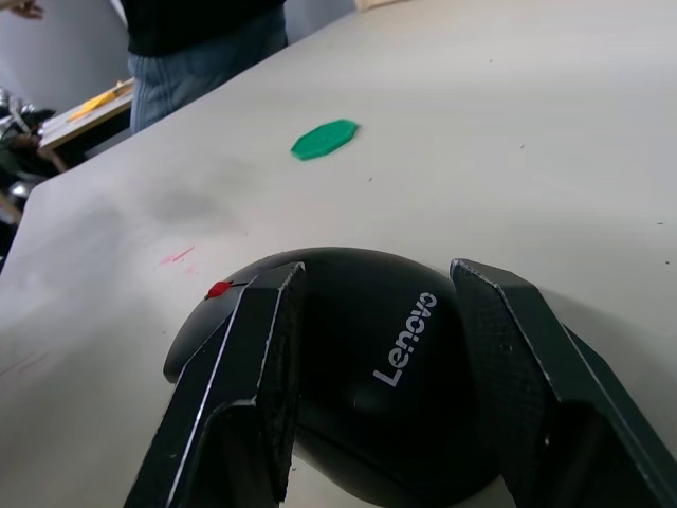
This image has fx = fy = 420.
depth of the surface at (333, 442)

around 8.8 centimetres

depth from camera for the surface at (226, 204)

around 25.7 centimetres

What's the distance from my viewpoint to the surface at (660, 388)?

around 8.5 centimetres

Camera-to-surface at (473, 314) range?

around 8.8 centimetres

